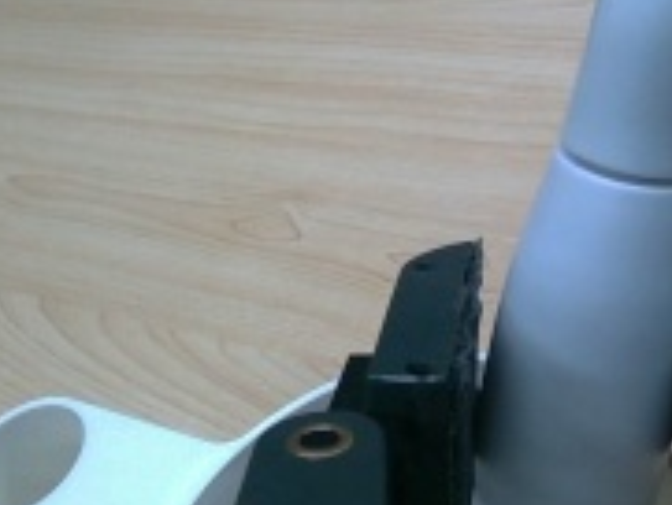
The range from the camera to point (618, 376) is 8.2 cm.
The segment joining point (1, 402) and point (369, 328) has a length of 12.4 cm.
From the look of it, point (573, 332) is 8.2 cm from the camera.
The distance between the camera and point (536, 466) comes out to 8.8 cm.
In camera coordinates, point (1, 402) has a depth of 29.2 cm.
